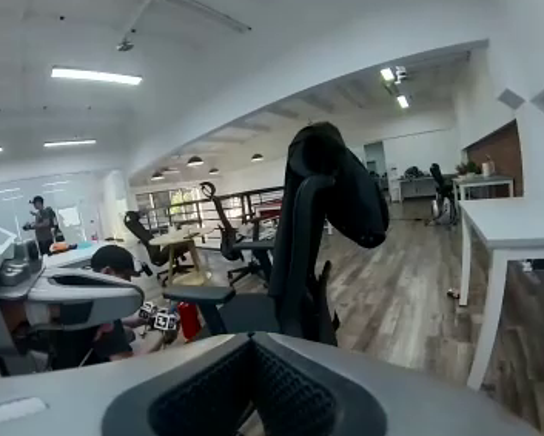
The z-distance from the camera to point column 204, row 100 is 3.56 metres.
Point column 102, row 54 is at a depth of 2.61 metres.
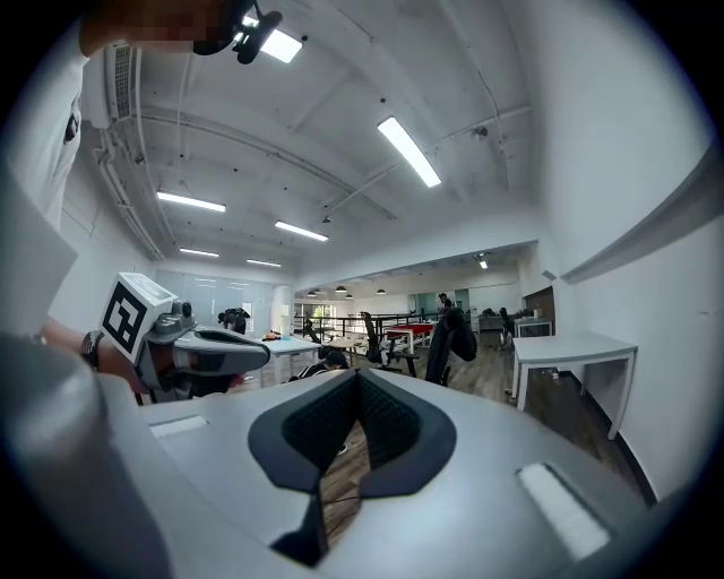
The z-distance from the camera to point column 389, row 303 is 5.09 metres.
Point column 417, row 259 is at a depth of 3.40 metres.
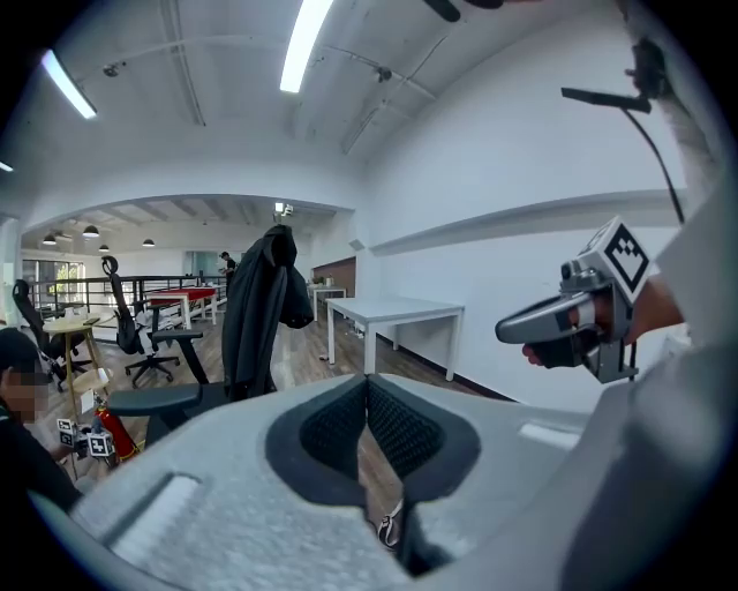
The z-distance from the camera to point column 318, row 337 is 2.70 metres.
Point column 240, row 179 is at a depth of 1.85 metres.
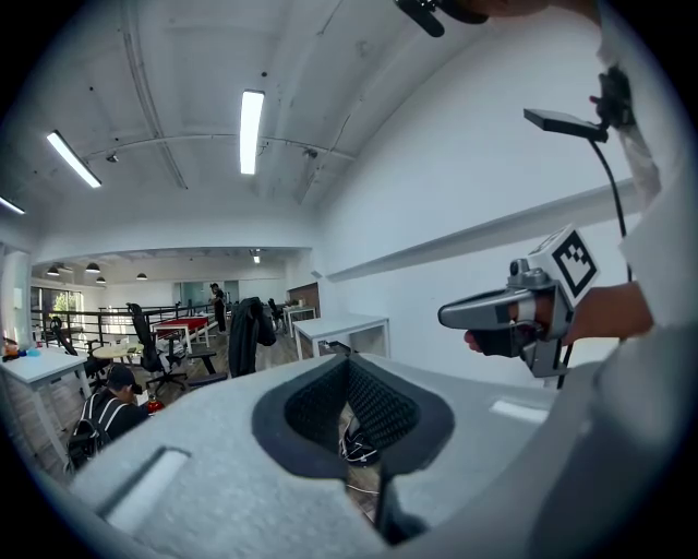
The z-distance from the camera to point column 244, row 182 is 2.70 metres.
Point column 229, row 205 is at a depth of 2.64 metres.
